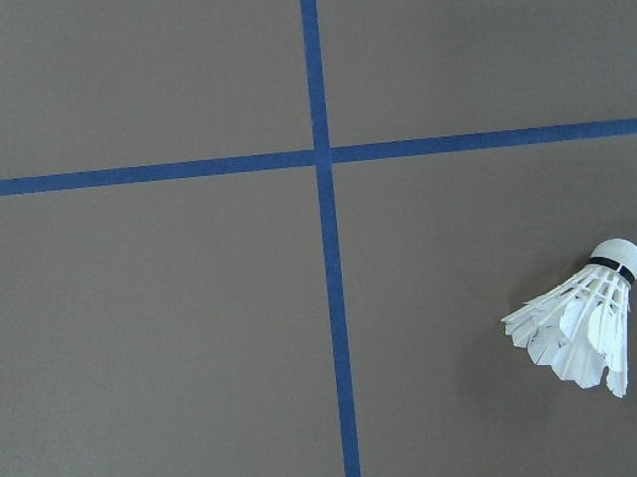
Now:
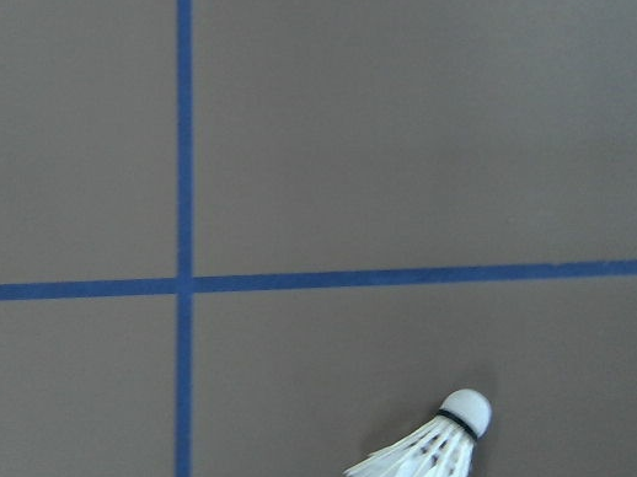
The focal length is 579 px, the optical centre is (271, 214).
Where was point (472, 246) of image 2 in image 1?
[615, 96]
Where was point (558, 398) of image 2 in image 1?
out of view
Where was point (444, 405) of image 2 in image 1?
[595, 253]
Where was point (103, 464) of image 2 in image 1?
[260, 331]
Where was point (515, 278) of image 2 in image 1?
out of view
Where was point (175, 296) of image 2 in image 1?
[314, 168]
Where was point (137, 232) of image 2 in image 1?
[271, 107]
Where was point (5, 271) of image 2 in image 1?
[146, 154]
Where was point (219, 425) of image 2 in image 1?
[368, 289]
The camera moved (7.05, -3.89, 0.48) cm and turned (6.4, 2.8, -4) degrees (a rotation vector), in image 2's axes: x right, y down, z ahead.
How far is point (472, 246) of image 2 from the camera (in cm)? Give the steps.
In image 1: (615, 96)
Lens distortion: small
Without the rotation = (615, 96) rotated by (-6.4, -2.8, 4) degrees = (578, 187)
Shift in x = 578 - 472 = 106 px
Pixels from centre = 578 - 271 = 307 px
Depth = (focal length * move right - pixels from centre * move ahead) / shift = (579 * 7.05 - 307 * 0.48) / 106 = (4081.95 - 147.36) / 106 = 3934.59 / 106 = 37.1 cm
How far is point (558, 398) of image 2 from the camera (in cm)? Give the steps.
In image 1: out of view, so can't triangulate
Estimated depth ≈ 36.3 cm
